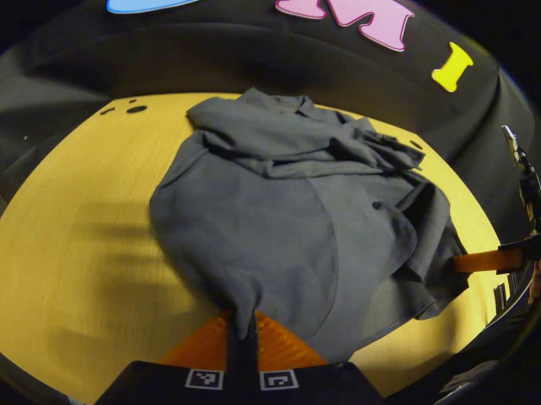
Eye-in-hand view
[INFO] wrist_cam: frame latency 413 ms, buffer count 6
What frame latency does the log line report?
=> 413 ms
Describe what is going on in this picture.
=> A crumpled grey piece of clothing lies on a yellow wooden surface, with orange gripper fingers at the bottom edge closed on or near its fabric. Another orange-tipped device reaches in from the right. Dark material surrounds the surface, with colourful letter shapes along the top.
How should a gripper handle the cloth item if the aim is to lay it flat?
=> Pinch an edge and pull gently.
Checking: how far is the surface at x=185, y=73 from my camera right now, in meters?
=> about 0.437 meters
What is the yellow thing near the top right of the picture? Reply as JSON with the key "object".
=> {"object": "yellow letter I"}
Tell me how far into the scene the grey button-up garment at x=284, y=223 sits, measured from the camera. Report lengths in meters.
=> about 0.214 meters
